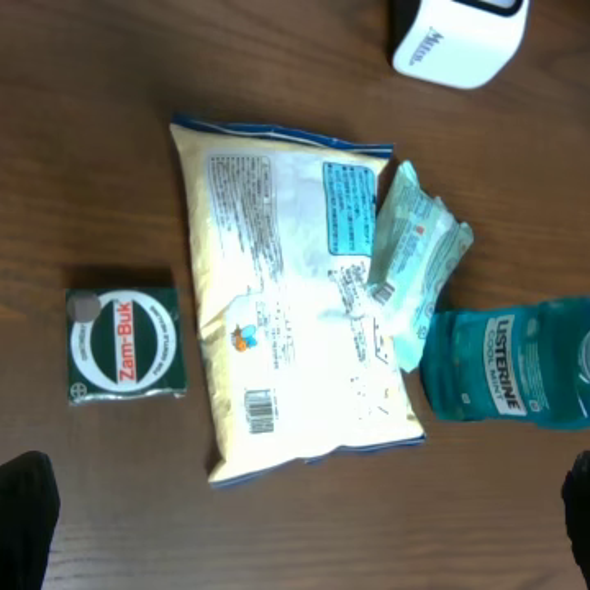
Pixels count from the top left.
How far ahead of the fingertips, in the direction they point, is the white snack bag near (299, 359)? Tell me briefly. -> 188 mm in the pointing direction.
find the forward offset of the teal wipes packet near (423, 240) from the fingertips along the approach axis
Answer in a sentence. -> The teal wipes packet near (423, 240) is 270 mm ahead.
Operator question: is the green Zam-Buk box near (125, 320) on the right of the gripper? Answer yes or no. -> no
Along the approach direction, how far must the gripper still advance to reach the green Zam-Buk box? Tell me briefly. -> 186 mm in the pointing direction.
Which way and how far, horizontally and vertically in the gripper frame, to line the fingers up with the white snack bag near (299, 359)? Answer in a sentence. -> In the tool frame, pointing the fingers straight at the white snack bag near (299, 359) calls for a shift of 4 mm to the left and 96 mm down.
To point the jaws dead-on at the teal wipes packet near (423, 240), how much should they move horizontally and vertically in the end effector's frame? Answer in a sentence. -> To line the gripper up with the teal wipes packet near (423, 240) in its own frame, it should move 79 mm to the right and 53 mm down.
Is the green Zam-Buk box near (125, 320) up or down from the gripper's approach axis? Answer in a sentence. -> In the tool frame, pointing straight at the green Zam-Buk box near (125, 320) requires the gripper to move down.
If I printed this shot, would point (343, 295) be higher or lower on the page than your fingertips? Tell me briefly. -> In the shot, point (343, 295) appears higher than the fingertips.
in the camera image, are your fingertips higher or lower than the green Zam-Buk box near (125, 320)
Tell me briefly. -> The fingertips are lower in the camera image.
